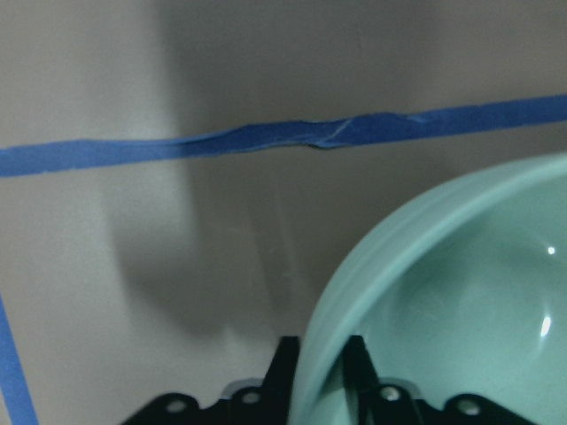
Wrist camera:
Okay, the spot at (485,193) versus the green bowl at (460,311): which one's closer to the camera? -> spot at (485,193)
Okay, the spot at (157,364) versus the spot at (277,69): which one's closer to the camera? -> spot at (277,69)
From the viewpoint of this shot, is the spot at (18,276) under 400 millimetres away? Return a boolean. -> true
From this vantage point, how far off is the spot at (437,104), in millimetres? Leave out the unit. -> 148
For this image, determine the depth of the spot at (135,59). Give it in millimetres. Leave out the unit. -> 134
